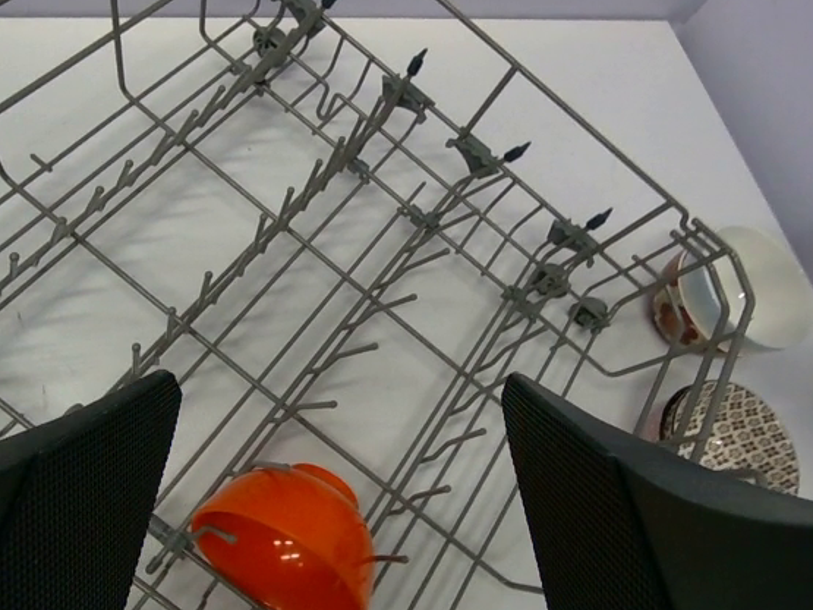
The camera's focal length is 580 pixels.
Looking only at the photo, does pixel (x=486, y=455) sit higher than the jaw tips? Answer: no
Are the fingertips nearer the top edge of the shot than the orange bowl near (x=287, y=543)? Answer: yes
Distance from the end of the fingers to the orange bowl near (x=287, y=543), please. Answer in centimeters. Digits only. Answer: 16.6
